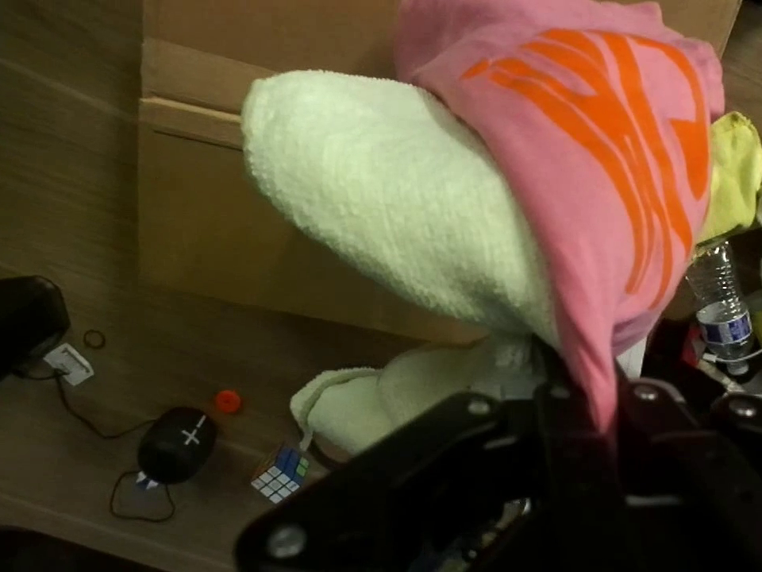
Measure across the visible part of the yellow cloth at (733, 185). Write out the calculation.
True size ≈ 15.2 cm
Opposite edges: (728, 233), (741, 113)
Size in the image = sqrt((741 - 728)^2 + (233 - 113)^2) = 121 px
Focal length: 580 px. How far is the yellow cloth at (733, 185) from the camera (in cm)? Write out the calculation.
Distance from the camera = focal length * true size / size in the image = 580 * 15.2 / 121 = 72.9 cm
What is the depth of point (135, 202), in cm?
78.7
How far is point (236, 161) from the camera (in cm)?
50.2
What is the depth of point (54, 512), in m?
1.010
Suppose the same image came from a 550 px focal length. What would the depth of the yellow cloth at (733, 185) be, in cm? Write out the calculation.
Distance from the camera = focal length * true size / size in the image = 550 * 15.2 / 121 = 69.1 cm
